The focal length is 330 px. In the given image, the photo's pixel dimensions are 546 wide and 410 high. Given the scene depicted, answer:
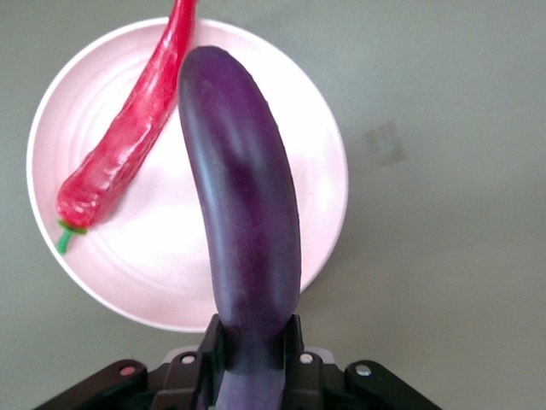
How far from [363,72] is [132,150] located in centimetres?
15.9

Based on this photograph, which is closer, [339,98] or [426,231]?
[339,98]

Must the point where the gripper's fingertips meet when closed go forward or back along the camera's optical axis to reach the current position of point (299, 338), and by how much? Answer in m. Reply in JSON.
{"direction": "back", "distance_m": 0.028}

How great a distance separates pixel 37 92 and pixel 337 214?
8.48 inches

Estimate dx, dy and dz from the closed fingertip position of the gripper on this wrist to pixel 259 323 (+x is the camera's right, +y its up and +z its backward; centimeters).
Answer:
(0.4, 1.8, 3.5)

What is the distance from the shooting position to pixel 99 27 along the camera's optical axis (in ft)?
0.696

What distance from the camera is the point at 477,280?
0.832 ft

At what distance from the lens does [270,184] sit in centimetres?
11.2

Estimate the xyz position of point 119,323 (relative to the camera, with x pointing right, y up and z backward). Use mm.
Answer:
(-121, -88, -254)

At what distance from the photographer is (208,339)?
0.135m

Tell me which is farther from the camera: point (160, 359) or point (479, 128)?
point (160, 359)

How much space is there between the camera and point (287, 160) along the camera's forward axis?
121 mm

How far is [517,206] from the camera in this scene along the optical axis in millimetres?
242

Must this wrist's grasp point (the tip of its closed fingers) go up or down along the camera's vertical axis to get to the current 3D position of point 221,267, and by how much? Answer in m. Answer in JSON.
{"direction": "up", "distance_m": 0.040}

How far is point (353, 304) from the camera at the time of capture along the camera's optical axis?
25.5 centimetres

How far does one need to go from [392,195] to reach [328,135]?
0.228ft

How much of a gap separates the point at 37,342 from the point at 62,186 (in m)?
0.139

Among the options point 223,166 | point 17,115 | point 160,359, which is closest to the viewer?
point 223,166

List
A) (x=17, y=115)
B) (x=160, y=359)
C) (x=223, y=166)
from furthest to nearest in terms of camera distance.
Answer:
(x=160, y=359)
(x=17, y=115)
(x=223, y=166)

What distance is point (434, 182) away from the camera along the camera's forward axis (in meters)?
0.237

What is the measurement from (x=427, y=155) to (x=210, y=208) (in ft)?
0.592

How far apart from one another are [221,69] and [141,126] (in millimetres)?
115

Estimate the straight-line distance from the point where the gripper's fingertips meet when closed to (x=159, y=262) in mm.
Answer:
108

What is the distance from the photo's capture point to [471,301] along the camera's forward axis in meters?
0.257

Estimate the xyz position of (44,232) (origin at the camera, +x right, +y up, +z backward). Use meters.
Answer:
(-0.145, -0.015, -0.206)

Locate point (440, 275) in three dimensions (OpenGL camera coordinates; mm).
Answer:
(126, -51, -252)

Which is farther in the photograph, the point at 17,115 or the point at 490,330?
the point at 490,330
